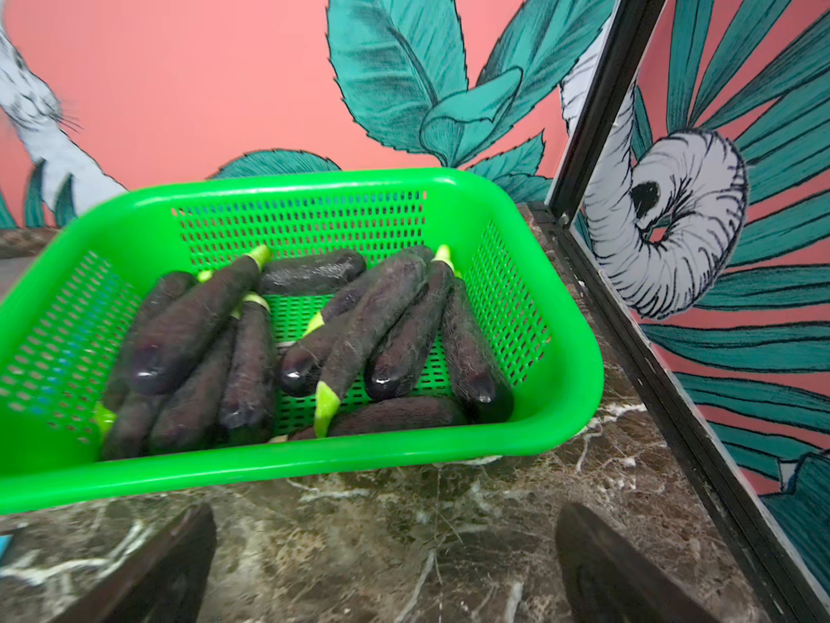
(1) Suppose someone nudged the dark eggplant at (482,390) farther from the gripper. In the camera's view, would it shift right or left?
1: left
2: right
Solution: 2
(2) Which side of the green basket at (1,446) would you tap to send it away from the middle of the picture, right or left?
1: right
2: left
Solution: 1
